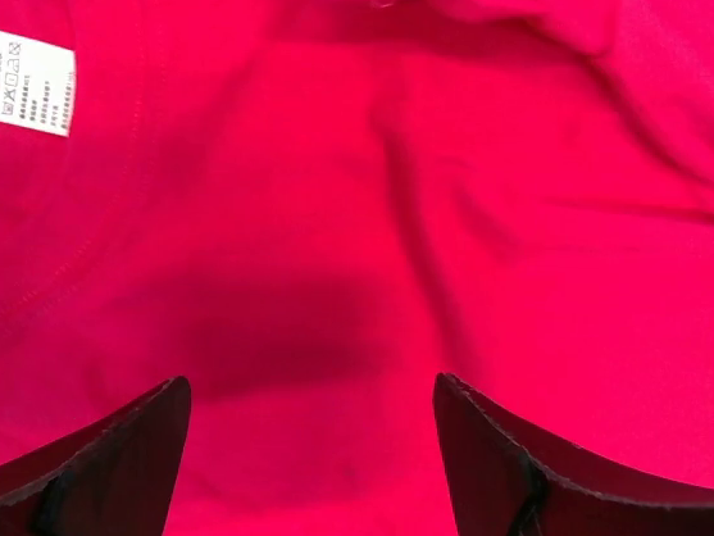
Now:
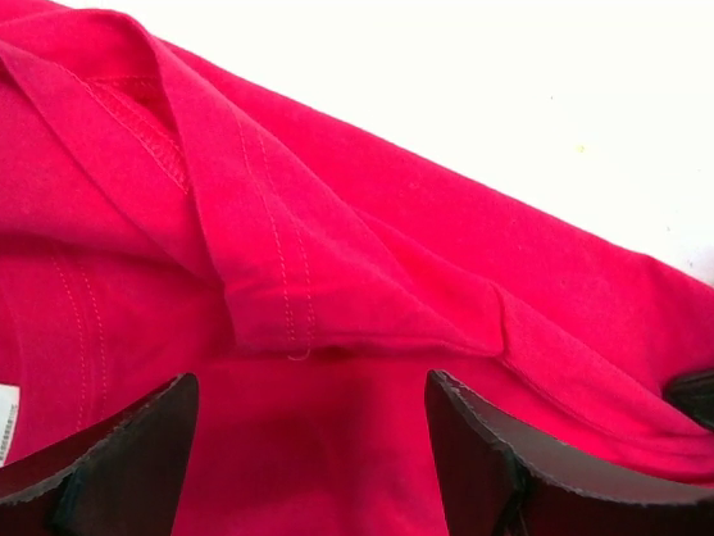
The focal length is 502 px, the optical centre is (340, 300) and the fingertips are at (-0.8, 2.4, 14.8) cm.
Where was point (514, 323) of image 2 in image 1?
[625, 17]
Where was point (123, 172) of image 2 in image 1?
out of view
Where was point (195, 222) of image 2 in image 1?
out of view
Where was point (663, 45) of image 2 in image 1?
out of view
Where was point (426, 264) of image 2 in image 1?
out of view
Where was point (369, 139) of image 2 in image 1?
out of view
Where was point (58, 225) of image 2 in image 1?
out of view
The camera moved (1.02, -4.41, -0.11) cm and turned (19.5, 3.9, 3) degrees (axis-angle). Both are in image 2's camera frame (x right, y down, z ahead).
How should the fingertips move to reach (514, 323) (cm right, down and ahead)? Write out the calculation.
In image 1: (625, 17)
Lens distortion: small
Without the rotation = (625, 17) rotated by (-19.5, -3.9, -3) degrees = (543, 206)
Disparity in y = 206 − 323 = -117 px
Pixels from centre = 206 − 300 = -94 px
Depth = (focal length × move down − pixels from centre × move ahead) ÷ disparity = (502 × (-4.41) − (-94) × (-0.11)) ÷ (-117) = (-2213.82 − 10.34) ÷ (-117) = -2224.16 ÷ (-117) = 19.0 cm
Right of the camera = (x − centre x) × depth ÷ focal length = (514 − 340) × 19.0 ÷ 502 = 6.6 cm
Down from the camera = (y − centre y) × depth ÷ focal length = (323 − 300) × 19.0 ÷ 502 = 0.9 cm
Offset = (right, down, depth) − fingertips = (6.6, 0.9, 19.0) − (-0.8, 2.4, 14.8) = (7.4, -1.5, 4.2) cm
Would closing now pinch that exact spot? no
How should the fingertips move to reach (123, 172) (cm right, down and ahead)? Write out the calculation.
In image 1: out of view, so can't triangulate
Estimated depth ≈ 13.2 cm
Right of the camera = (x − centre x) × depth ÷ focal length = (123 − 340) × 13.2 ÷ 502 = -5.7 cm
Down from the camera = (y − centre y) × depth ÷ focal length = (172 − 300) × 13.2 ÷ 502 = -3.4 cm
Offset = (right, down, depth) − fingertips = (-5.7, -3.4, 13.2) − (-0.8, 2.4, 14.8) = (-4.9, -5.8, -1.6) cm
Would closing now pinch that exact spot? no
